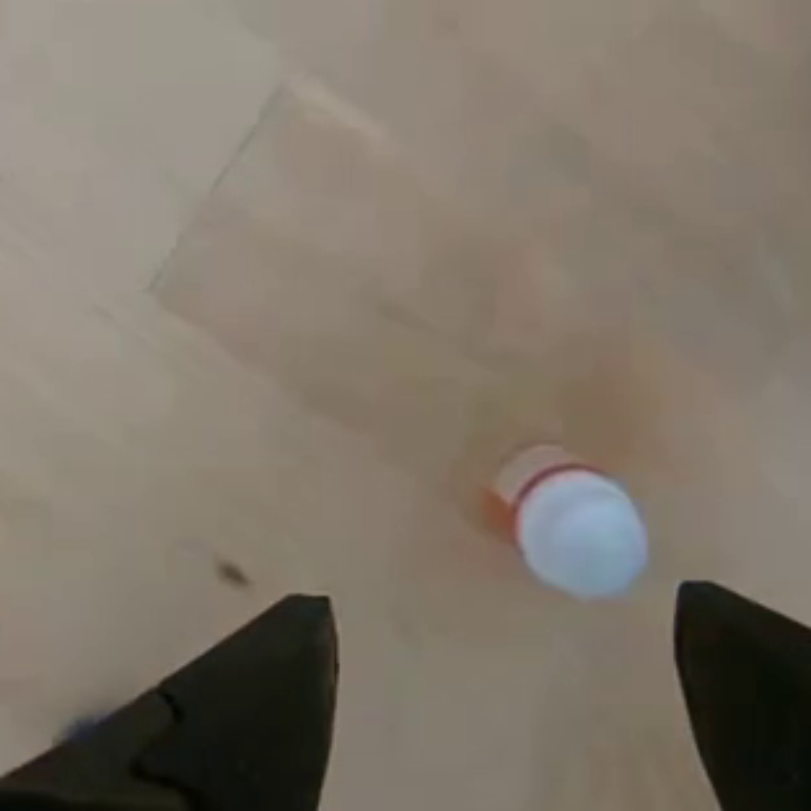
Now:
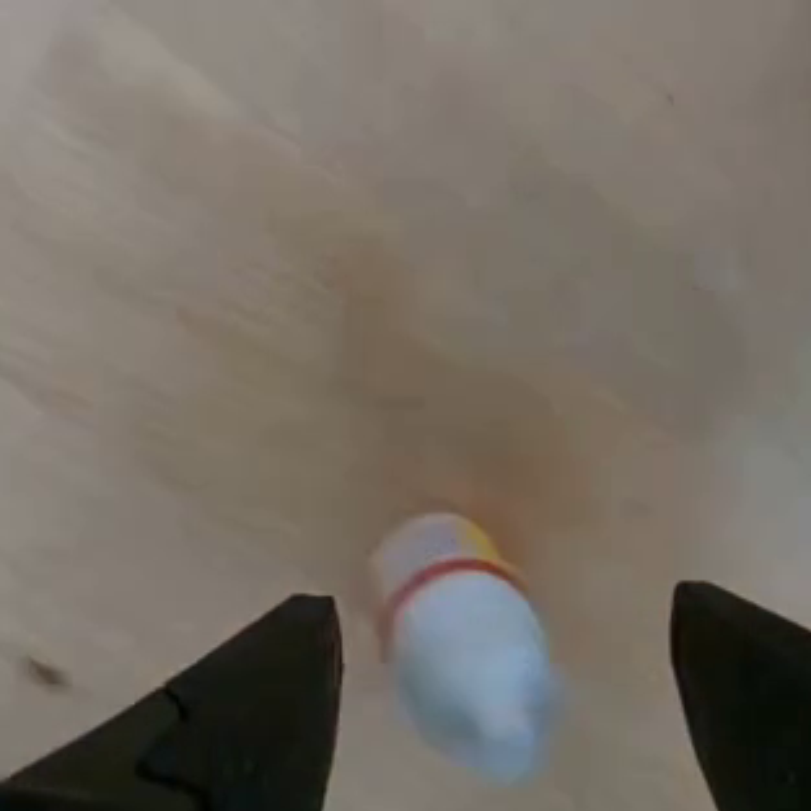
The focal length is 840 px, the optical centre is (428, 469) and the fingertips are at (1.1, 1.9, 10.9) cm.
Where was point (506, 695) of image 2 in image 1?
[605, 569]
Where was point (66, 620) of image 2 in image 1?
[249, 530]
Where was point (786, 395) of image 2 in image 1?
out of view
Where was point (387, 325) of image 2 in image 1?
[506, 302]
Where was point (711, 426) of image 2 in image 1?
[759, 381]
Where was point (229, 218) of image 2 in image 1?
[390, 224]
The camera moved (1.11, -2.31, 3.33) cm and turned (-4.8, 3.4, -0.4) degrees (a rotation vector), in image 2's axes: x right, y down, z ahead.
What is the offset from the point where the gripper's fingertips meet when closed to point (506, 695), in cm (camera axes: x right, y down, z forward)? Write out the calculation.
Same point in image 1: (605, 569)
Lens distortion: small
Corrected for the turn = (605, 569) rotated by (4.8, -3.4, 0.4) degrees = (552, 499)
Disparity in y = 499 - 695 = -196 px
Pixels from centre = 499 - 469 = 30 px
Depth = (focal length * move down - pixels from centre * move ahead) / disparity = (840 * (-2.31) - 30 * 3.33) / (-196) = (-1940.4 - 99.9) / (-196) = -2040.3 / (-196) = 10.4 cm
Right of the camera = (x - centre x) * depth / focal length = (506 - 428) * 10.4 / 840 = 1.0 cm
Down from the camera = (y - centre y) * depth / focal length = (695 - 469) * 10.4 / 840 = 2.8 cm
Offset = (right, down, depth) - fingertips = (1.0, 2.8, 10.4) - (1.1, 1.9, 10.9) = (-0.1, 0.9, -0.5) cm
Between the fingers? yes
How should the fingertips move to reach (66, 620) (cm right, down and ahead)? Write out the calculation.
Same point in image 1: (249, 530)
Lens distortion: small
Corrected for the turn = (249, 530) rotated by (4.8, -3.4, 0.4) degrees = (196, 458)
Disparity in y = 458 - 620 = -162 px
Pixels from centre = 458 - 469 = -11 px
Depth = (focal length * move down - pixels from centre * move ahead) / disparity = (840 * (-2.31) - (-11) * 3.33) / (-162) = (-1940.4 - (-36.63)) / (-162) = -1903.77 / (-162) = 11.8 cm
Right of the camera = (x - centre x) * depth / focal length = (66 - 428) * 11.8 / 840 = -5.1 cm
Down from the camera = (y - centre y) * depth / focal length = (620 - 469) * 11.8 / 840 = 2.1 cm
Offset = (right, down, depth) - fingertips = (-5.1, 2.1, 11.8) - (1.1, 1.9, 10.9) = (-6.2, 0.2, 0.9) cm
Between the fingers? no
